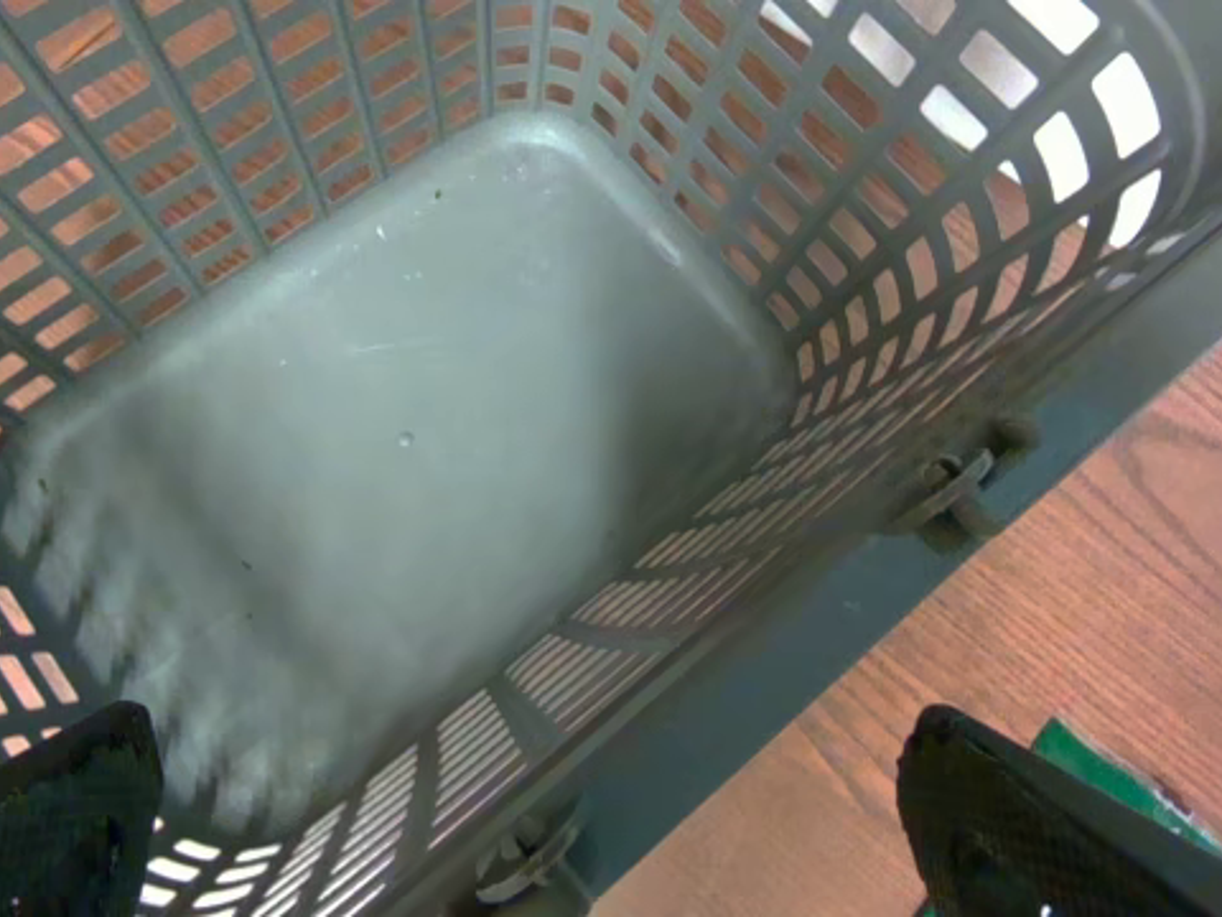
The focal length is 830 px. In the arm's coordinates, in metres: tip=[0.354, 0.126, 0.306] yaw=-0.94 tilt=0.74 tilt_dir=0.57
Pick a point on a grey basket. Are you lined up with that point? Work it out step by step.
Grey basket: at (378, 520)
Where the gripper would land if it went straight down: (480, 715)
Gap right in the image ~ -0.049 m
Gap up in the image ~ 0.087 m
Image right, in the arm's axes = (cos(yaw), sin(yaw)) = (cos(-0.94), sin(-0.94)) = (0.590, -0.808)
Image up, in the arm's axes = (-sin(yaw), cos(yaw)) = (0.808, 0.590)
Move = gap right * image right + gap up * image up = -0.049 * (0.590, -0.808) + 0.087 * (0.808, 0.590) = (0.041, 0.091) m
New position = tip + move = (0.354, 0.126) + (0.041, 0.091) = (0.395, 0.217) m
Length of the move = sqrt(0.041**2 + 0.091**2) = 0.100 m
Lined up (within 0.02 m)? 0.100 >= 0.02, so no
